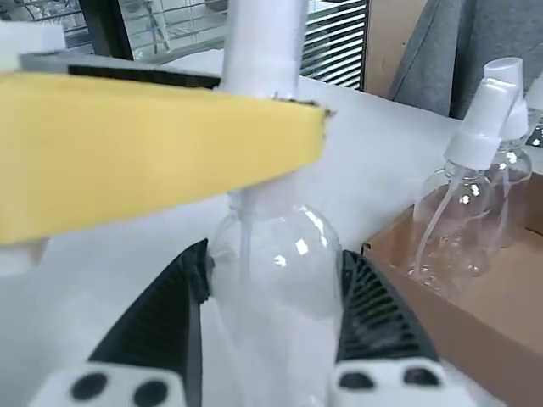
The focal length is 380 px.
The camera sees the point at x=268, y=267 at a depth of 11.7 centimetres.
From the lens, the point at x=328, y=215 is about 36.1 centimetres away.
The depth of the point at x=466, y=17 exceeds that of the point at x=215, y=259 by 32.0 centimetres.
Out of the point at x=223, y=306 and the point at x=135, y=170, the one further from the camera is the point at x=223, y=306.
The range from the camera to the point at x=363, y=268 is 11.9 centimetres.
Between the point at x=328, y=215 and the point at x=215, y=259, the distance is 24.7 centimetres.
